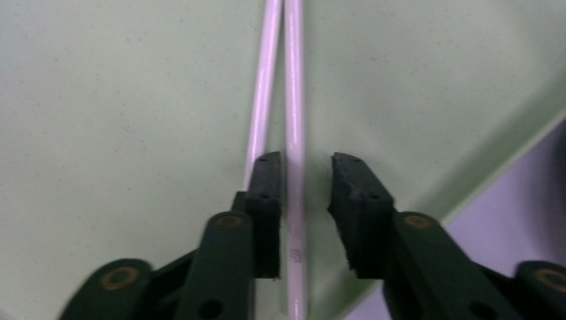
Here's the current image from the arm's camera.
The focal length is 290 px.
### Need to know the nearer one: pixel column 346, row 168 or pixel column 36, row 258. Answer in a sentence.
It's pixel column 346, row 168.

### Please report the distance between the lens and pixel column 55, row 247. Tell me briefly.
11.4 cm from the camera.

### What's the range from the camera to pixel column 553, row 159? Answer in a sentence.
I'd estimate 11.6 cm.

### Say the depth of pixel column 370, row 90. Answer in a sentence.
I'd estimate 10.6 cm.

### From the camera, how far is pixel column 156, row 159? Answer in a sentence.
I'd say 10.9 cm.

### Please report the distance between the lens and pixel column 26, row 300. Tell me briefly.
Around 11.7 cm.

